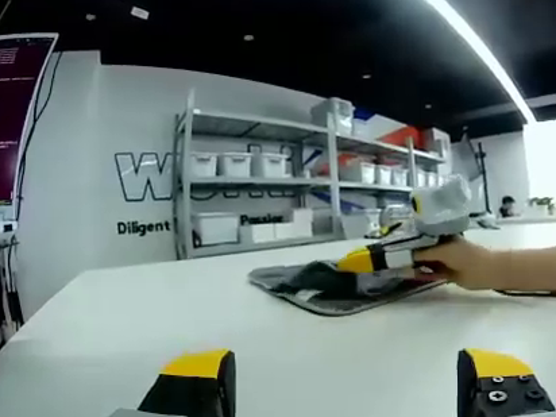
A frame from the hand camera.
### What depth does the camera see the point at [334, 377] at?
Approximately 0.18 m.

### How much distance separates the camera from the point at [336, 374]?
Approximately 0.19 m.

### How much extra distance from the camera does the point at [192, 95] have compared with the point at [514, 263]?
Approximately 1.93 m.

### how far away is the point at [122, 243] from the camera in this shot
Approximately 2.38 m.

### How far off is the point at [521, 235] from whoever took this picture?
Approximately 0.83 m.

### Where along the depth axis is the point at [539, 248], counting from the camera?
Approximately 0.26 m.

### From the point at [122, 243], how far is the point at [521, 235]?
Approximately 2.90 m.

### What's the length of the vector from the point at [334, 377] to the point at [514, 263]?
Approximately 0.28 m.

